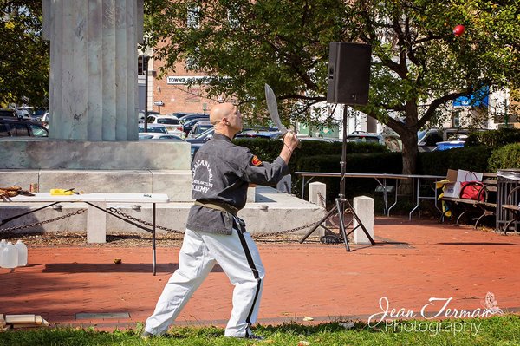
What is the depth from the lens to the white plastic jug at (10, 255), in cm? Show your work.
Edge pixels: (11, 242), (6, 268)
Real span parallel to the image plane ≈ 27.4 cm
Span in pixels = √((11 - 6)² + (268 - 242)²) = 26 px
Focal length ≈ 990 px
Distance = focal length · real span / span in pixels = 990 · 27.4 / 26 = 1043.3 cm
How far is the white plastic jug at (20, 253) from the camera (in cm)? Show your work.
Edge pixels: (20, 240), (23, 266)
Real span parallel to the image plane ≈ 27.7 cm
Span in pixels = √((23 - 20)² + (266 - 240)²) = 26 px
Distance = focal length · real span / span in pixels = 990 · 27.7 / 26 = 1054.7 cm
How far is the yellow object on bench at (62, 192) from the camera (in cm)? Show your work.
Edge pixels: (49, 192), (74, 192)
Real span parallel to the image plane ≈ 27.2 cm
Span in pixels = 74 - 49 = 25 px
Distance = focal length · real span / span in pixels = 990 · 27.2 / 25 = 1077.1 cm
